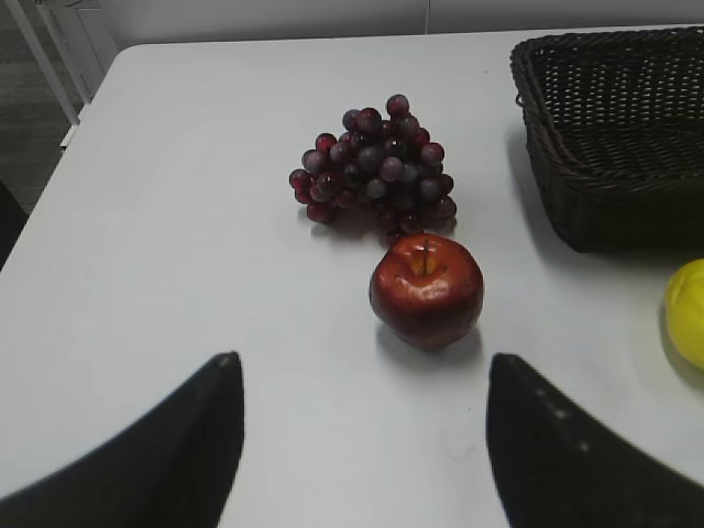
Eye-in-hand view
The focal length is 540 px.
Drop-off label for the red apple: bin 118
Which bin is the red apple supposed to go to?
The red apple goes to bin 118.

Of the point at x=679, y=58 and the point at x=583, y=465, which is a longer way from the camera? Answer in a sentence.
The point at x=679, y=58 is further.

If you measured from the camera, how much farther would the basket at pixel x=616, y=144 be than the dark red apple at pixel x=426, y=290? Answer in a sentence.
Depth difference is 0.171 metres.

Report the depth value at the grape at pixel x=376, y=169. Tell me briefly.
Roughly 0.434 metres.

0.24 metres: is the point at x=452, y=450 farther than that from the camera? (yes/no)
Yes

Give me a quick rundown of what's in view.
A white tabletop with a bunch of dark red grapes and a red apple near the middle. On the right there's a dark woven basket and a yellow, rounded object, both cut off by the frame. Two blurred dark gripper fingers show at the bottom.

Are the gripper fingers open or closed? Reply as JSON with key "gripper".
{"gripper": "open"}

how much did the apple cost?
Can't tell from a photo.

